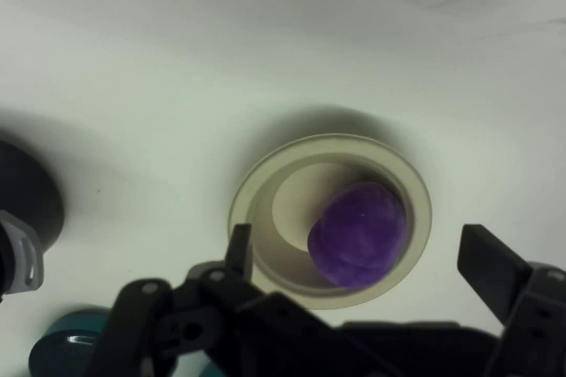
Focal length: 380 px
From the lens, the purple plushy is about 11 in away.
